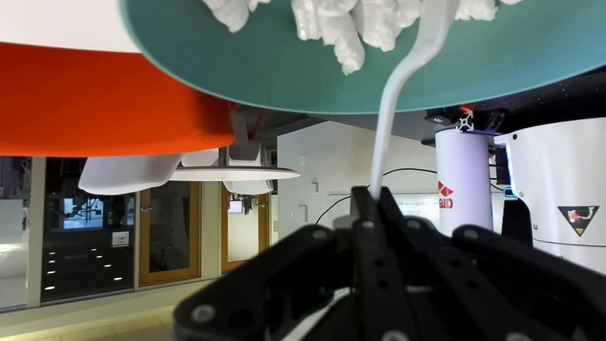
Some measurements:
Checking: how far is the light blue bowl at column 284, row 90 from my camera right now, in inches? 7.4 in.
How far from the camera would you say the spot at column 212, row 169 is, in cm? 161.2 cm.
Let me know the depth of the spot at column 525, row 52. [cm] 15.6 cm.
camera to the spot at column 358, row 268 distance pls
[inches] 3.8 in.
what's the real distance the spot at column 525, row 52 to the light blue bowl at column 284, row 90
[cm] 11.4 cm.
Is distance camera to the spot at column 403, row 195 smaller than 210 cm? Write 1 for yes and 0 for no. 0
